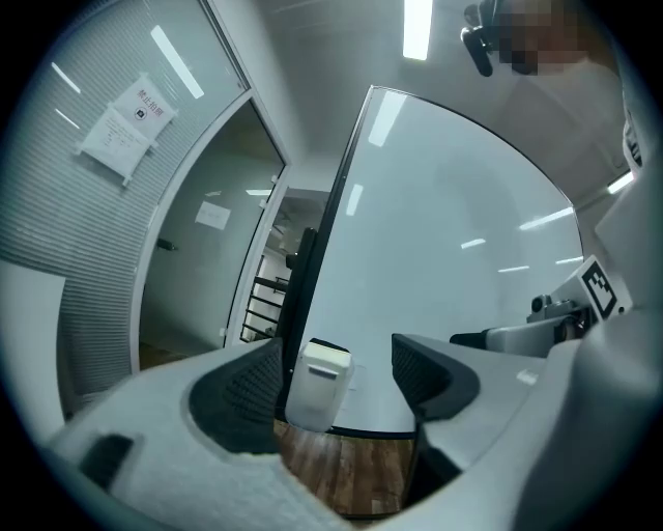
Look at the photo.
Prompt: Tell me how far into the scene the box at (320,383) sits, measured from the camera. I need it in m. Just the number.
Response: 0.148

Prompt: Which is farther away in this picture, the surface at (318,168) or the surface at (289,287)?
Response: surface at (318,168)

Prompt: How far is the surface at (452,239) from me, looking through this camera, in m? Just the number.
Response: 0.242

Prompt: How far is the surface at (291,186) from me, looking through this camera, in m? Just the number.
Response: 1.707

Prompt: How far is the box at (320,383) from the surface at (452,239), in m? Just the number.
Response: 0.304

